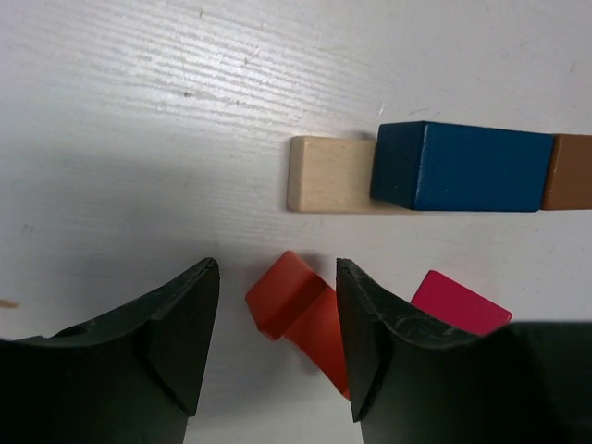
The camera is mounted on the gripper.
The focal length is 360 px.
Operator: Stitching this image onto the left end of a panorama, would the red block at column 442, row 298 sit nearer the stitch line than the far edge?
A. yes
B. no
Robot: A.
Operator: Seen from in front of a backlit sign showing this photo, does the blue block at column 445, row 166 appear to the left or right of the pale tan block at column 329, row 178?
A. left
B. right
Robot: B.
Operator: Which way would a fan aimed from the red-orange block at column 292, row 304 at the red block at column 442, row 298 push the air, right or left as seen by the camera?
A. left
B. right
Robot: B.
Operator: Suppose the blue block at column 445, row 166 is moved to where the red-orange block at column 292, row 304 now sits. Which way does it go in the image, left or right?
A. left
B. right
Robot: A.
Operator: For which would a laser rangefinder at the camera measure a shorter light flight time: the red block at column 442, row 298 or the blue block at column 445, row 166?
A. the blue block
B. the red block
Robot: A.
